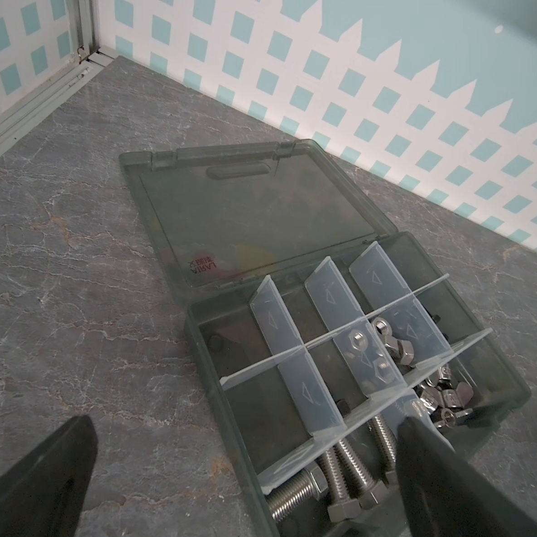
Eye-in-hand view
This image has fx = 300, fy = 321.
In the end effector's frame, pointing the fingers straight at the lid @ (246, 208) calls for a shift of 1.0 cm right and 2.7 cm down.
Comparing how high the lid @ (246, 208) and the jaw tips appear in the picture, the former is higher.
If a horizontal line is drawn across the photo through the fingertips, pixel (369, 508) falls below it.
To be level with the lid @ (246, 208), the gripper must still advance 30.8 cm.
